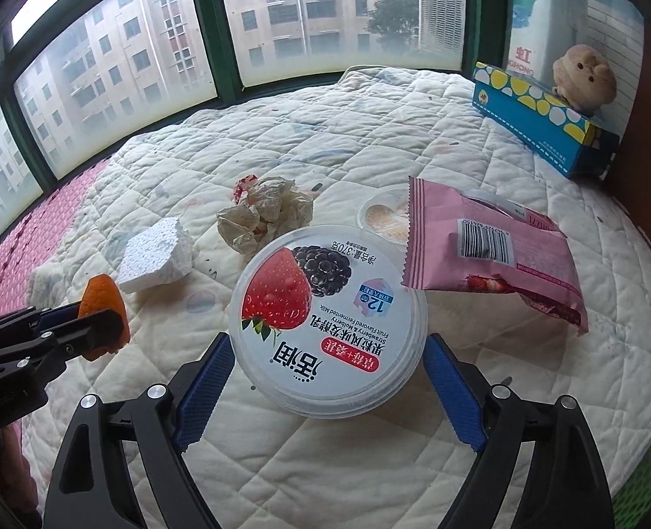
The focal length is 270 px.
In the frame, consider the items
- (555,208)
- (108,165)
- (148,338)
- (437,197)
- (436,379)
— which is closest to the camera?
(436,379)

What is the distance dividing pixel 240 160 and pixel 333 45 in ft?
1.30

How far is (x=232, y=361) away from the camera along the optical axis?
10.9 centimetres

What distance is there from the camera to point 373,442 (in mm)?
114

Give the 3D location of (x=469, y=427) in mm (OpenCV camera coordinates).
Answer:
(45, 51, 63)

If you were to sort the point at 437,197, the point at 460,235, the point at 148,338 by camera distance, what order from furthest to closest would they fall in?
the point at 148,338 → the point at 437,197 → the point at 460,235

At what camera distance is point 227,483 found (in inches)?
4.03

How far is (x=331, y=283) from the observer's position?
11.6cm

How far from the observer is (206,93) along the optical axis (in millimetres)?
459

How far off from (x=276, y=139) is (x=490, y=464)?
0.36 metres

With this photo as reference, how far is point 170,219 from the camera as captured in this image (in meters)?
0.20

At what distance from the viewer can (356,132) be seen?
1.006 feet

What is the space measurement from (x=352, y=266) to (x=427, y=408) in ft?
0.28

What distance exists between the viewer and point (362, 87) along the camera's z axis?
421mm

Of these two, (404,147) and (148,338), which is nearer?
(148,338)

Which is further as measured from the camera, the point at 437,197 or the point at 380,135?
the point at 380,135

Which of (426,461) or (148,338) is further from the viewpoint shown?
(148,338)

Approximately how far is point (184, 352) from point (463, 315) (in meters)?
0.18

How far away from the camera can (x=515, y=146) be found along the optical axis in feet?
0.88

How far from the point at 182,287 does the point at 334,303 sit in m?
0.14

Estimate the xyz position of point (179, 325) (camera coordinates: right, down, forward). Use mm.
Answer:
(-104, 43, 167)

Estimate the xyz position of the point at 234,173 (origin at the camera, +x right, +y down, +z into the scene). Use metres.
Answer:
(-0.103, -0.102, 0.277)

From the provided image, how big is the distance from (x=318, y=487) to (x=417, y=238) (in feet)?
0.45
